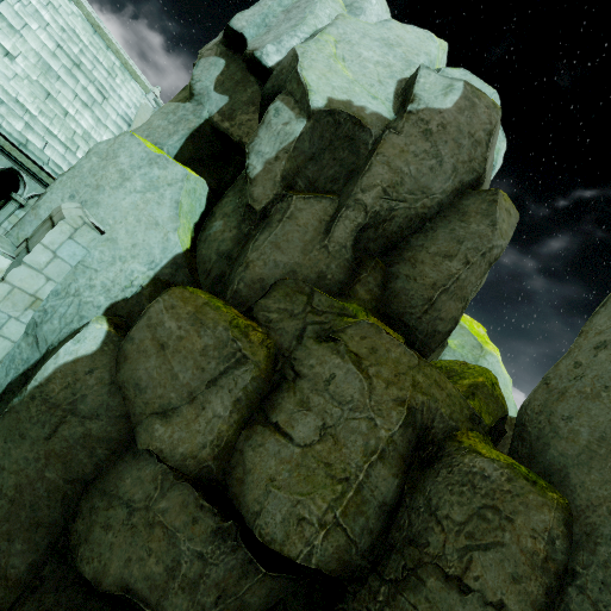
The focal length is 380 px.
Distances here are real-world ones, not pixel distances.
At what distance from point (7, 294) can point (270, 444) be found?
4.10 metres

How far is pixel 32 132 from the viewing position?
998cm

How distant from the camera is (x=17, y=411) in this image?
4662 millimetres

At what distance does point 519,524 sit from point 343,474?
5.11 feet

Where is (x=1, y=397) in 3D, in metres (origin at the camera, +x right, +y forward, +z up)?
(-4.22, 5.26, -1.26)

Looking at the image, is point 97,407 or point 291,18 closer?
point 97,407

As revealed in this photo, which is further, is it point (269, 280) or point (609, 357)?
point (269, 280)

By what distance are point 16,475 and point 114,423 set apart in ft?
4.21

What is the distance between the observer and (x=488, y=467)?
153 inches

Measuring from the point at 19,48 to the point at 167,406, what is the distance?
12212 mm

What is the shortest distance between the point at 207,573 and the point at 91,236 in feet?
15.2

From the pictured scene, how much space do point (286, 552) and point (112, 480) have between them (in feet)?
7.57

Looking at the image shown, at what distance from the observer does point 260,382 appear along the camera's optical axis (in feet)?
16.4

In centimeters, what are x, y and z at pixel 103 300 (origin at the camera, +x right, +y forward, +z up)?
(-298, 552, 8)

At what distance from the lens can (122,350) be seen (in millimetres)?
5031

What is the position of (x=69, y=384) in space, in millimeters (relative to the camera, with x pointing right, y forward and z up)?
(-2933, 4721, -963)

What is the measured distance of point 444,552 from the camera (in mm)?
3728

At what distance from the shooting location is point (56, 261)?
5.37 meters

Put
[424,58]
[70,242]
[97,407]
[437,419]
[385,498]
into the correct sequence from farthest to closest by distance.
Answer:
[424,58]
[70,242]
[97,407]
[437,419]
[385,498]

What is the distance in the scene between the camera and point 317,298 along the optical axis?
19.0 feet

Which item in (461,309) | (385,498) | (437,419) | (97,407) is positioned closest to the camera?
(385,498)

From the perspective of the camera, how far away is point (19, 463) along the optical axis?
4.68 metres

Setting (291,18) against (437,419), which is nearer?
(437,419)
